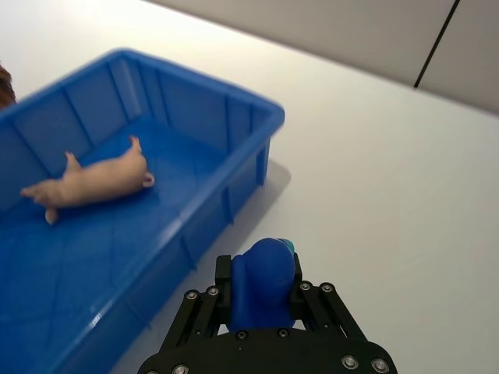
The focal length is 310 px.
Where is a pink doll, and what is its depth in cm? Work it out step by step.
Location: (93, 181)
Opposite edges: (31, 197), (143, 156)
Apparent size = √((143 - 31)² + (197 - 156)²) = 119 px
Physical size ≈ 8.7 cm
Distance = focal length × physical size / apparent size = 310 × 8.7 / 119 = 22.7 cm
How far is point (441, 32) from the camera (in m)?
0.340
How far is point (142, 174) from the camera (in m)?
0.245
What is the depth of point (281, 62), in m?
0.408
